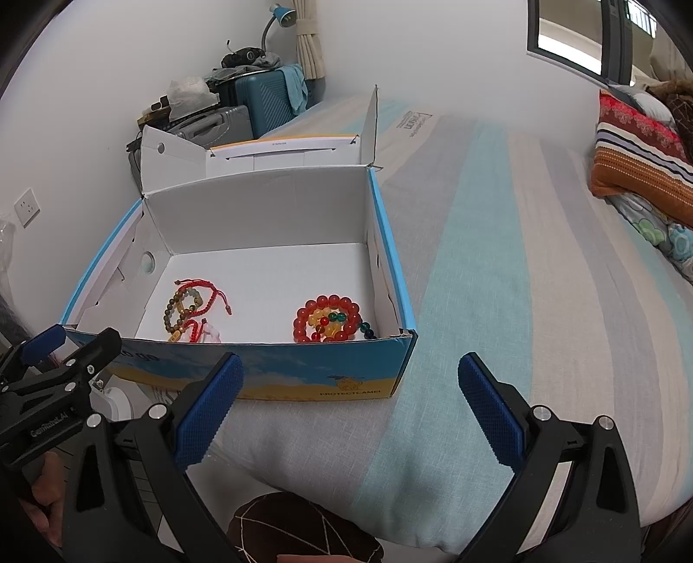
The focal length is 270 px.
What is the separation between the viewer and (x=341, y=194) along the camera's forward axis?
12.90 inches

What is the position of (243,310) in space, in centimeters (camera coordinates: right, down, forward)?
(-13.3, 3.4, 30.2)

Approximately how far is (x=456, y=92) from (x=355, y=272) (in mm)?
1109

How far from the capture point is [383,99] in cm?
104.3

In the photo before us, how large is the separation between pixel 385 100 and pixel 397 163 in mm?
698

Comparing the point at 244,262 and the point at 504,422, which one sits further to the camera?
the point at 244,262

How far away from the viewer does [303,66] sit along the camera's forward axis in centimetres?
93.3

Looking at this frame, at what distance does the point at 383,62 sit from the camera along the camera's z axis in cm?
93.3

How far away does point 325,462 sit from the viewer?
198mm

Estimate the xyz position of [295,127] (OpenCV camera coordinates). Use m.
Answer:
(-0.212, -0.564, 0.842)

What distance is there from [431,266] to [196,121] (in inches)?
36.67

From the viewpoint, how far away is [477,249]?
37.7 cm

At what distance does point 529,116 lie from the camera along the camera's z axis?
0.818 metres

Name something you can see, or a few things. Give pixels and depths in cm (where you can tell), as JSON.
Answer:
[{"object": "striped bed", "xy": [497, 282], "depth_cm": 32.8}, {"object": "red-and-amber bead bracelet", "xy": [327, 318]}]

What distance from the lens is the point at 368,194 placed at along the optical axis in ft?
1.002

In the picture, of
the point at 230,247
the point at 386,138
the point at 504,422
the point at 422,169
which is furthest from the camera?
the point at 386,138

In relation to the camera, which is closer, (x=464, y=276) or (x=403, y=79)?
(x=464, y=276)

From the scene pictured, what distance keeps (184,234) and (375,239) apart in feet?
0.975
